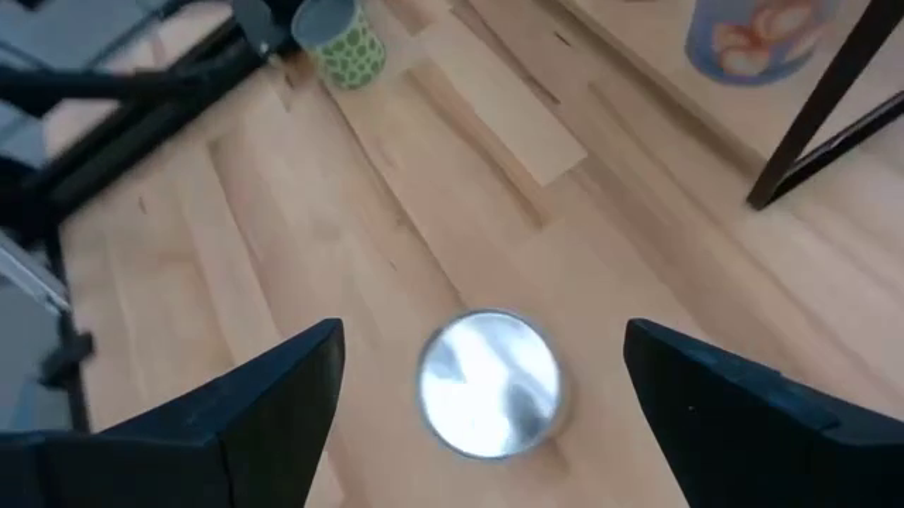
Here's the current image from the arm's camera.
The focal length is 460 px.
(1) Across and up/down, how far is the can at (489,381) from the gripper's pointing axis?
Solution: 0.9 centimeters to the right / 7.0 centimeters down.
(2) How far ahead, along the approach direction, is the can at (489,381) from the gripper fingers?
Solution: Approximately 7.9 centimeters.
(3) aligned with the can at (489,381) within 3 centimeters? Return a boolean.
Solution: False
